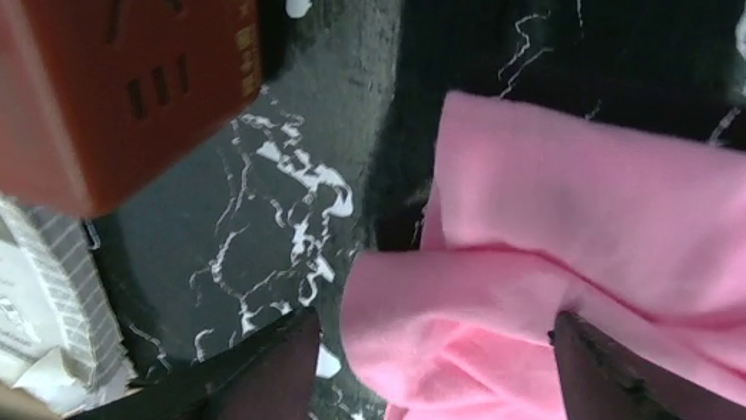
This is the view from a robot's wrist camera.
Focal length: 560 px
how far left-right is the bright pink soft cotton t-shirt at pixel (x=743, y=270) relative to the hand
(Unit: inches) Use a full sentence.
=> Laterally, the bright pink soft cotton t-shirt at pixel (x=743, y=270) lies away from the gripper tips by 2.7 inches to the right.
